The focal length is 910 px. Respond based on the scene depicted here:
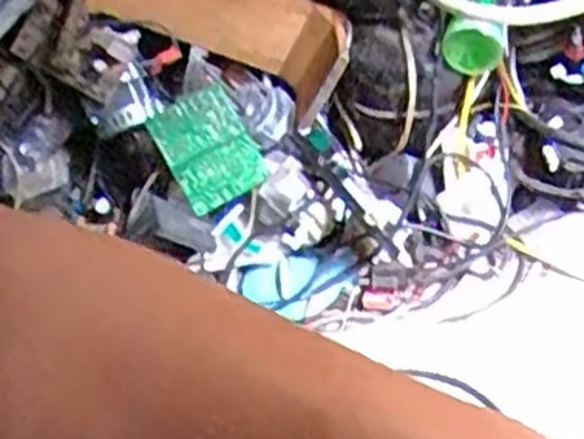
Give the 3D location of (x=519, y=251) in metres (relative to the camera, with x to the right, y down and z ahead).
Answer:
(0.274, 0.038, 1.069)

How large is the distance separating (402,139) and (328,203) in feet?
0.399

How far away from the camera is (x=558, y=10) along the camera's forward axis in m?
0.925

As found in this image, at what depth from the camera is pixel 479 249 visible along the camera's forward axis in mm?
1048

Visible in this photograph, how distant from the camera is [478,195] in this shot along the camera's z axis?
1.064 metres

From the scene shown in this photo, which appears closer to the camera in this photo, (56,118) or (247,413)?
(247,413)

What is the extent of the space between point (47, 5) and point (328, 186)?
1.197ft

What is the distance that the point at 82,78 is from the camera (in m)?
1.022

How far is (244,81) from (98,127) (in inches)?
7.00

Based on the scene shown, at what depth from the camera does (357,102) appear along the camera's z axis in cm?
108.9

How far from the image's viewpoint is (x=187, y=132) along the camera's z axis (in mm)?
1033

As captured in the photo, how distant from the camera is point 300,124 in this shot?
1123 millimetres

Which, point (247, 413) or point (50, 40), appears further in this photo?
point (50, 40)

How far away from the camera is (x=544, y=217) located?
1.076 meters

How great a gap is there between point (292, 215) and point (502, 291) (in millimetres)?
263

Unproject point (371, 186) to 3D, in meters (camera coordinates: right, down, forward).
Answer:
(0.095, -0.040, 1.076)

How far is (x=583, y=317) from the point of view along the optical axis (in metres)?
1.049

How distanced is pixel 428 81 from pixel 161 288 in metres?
0.803

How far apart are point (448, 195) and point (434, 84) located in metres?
0.134

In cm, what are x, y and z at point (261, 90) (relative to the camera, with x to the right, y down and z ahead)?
(-3.5, -15.4, 109.5)
